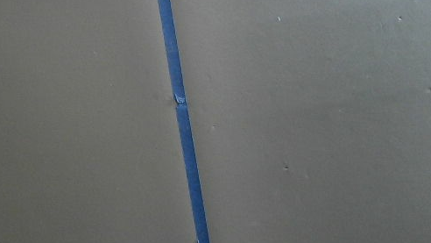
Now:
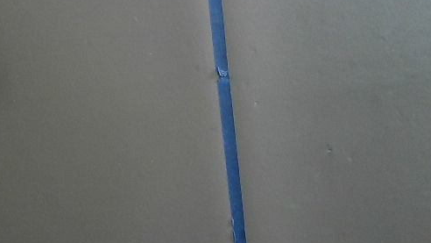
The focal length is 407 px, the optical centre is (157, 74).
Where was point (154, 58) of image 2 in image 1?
[114, 89]
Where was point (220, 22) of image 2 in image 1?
[175, 52]
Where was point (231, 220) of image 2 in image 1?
[197, 241]
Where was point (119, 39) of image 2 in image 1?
[80, 73]
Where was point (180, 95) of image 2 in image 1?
[140, 123]
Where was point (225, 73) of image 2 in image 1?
[183, 100]
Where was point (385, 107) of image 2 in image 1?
[335, 124]
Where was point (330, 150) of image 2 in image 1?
[287, 168]
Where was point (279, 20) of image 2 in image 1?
[231, 47]
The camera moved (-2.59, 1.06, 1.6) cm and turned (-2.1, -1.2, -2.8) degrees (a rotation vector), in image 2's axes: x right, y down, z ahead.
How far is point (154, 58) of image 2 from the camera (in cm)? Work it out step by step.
Same point in image 1: (114, 89)
Lens distortion: small
With the camera's turn undone = (114, 89) rotated by (2.1, 1.2, 2.8) degrees = (122, 72)
Disparity in x = 122 − 154 = -32 px
Pixels from centre = 122 − 157 = -35 px
Depth = (focal length × move right − pixels from centre × move ahead) / disparity = (407 × (-2.59) − (-35) × 1.6) / (-32) = (-1054.13 − (-56)) / (-32) = -998.13 / (-32) = 31.2 cm
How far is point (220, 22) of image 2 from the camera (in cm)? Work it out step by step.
Same point in image 1: (175, 52)
Lens distortion: small
With the camera's turn undone = (175, 52) rotated by (2.1, 1.2, 2.8) degrees = (185, 38)
Disparity in x = 185 − 220 = -35 px
Pixels from centre = 185 − 157 = 28 px
Depth = (focal length × move right − pixels from centre × move ahead) / disparity = (407 × (-2.59) − 28 × 1.6) / (-35) = (-1054.13 − 44.8) / (-35) = -1098.93 / (-35) = 31.4 cm
